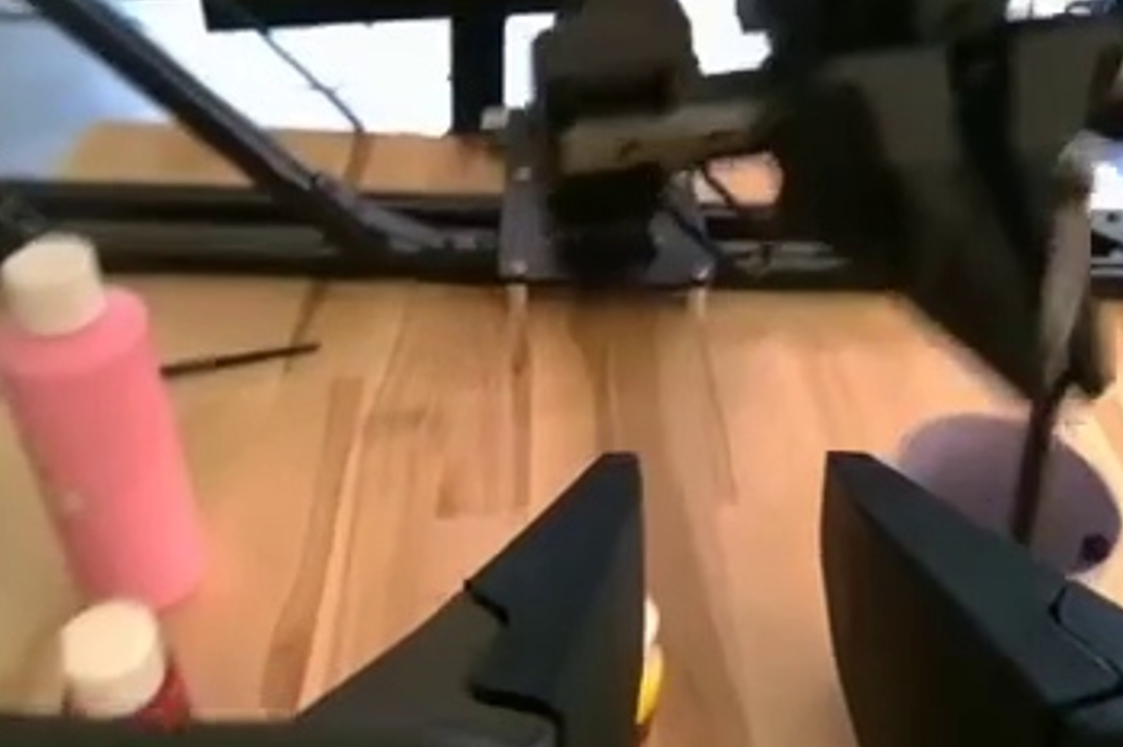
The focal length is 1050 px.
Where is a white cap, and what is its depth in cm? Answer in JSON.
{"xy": [53, 278], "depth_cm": 33.5}
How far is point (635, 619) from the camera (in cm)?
8.6
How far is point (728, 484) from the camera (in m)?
0.506
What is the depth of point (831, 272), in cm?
63.5
